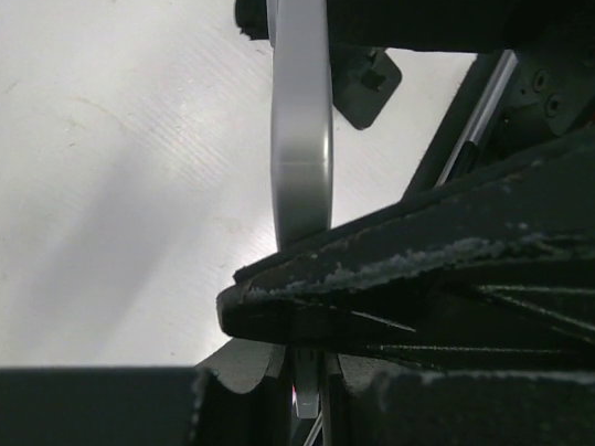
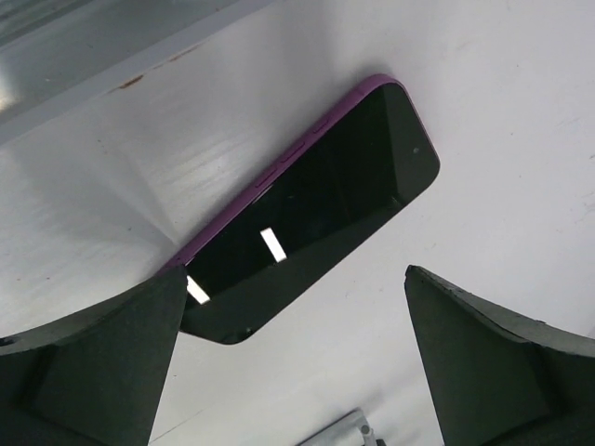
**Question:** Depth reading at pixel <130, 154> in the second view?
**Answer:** 12 centimetres.

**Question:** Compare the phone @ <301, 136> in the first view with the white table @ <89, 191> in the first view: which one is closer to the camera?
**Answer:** The phone.

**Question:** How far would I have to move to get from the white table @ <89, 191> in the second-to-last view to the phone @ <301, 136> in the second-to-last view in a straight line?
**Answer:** 25 centimetres.

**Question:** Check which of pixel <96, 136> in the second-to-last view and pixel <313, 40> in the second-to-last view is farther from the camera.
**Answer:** Pixel <96, 136> in the second-to-last view.

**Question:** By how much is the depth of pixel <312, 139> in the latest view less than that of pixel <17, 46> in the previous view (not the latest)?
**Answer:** 12 centimetres.

